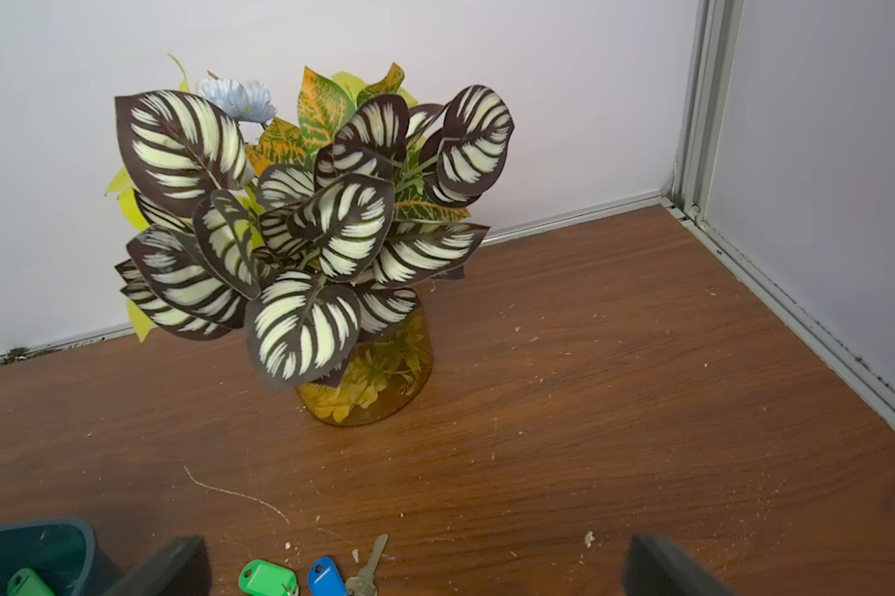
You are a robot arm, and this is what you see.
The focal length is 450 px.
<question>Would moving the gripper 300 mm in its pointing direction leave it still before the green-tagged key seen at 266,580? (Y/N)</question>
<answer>N</answer>
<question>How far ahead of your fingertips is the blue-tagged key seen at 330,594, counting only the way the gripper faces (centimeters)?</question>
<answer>Close to 13.9 cm.</answer>
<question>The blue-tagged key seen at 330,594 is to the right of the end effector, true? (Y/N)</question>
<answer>N</answer>
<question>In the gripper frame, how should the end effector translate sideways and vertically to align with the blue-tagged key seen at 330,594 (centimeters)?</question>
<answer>Shift 5.1 cm to the left and 22.7 cm down.</answer>
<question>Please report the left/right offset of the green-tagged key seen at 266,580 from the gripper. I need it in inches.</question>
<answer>Close to 4.0 in to the left.</answer>
